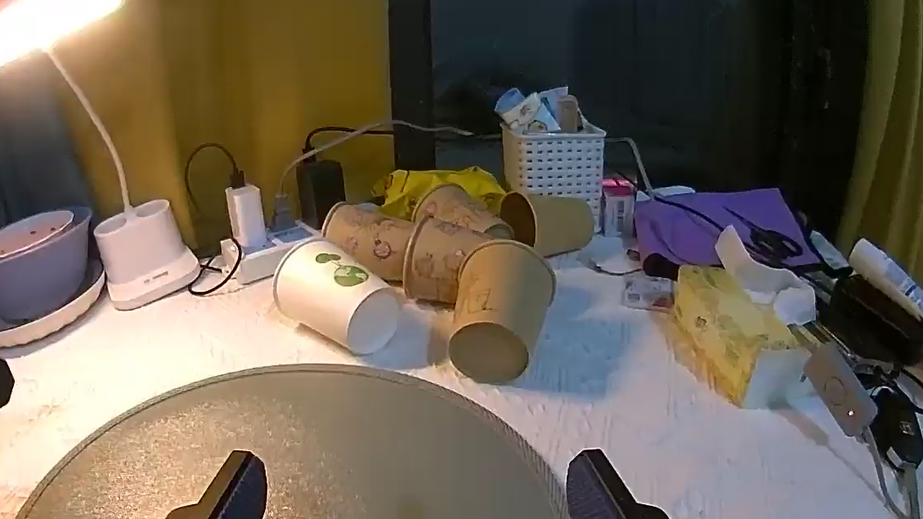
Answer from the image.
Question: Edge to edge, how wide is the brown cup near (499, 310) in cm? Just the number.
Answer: 5.8

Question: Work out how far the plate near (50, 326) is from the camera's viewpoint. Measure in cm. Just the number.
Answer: 38.7

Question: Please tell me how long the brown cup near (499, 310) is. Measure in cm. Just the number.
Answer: 10.0

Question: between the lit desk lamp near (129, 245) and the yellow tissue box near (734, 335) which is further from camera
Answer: lit desk lamp

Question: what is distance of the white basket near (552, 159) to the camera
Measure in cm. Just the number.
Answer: 48.3

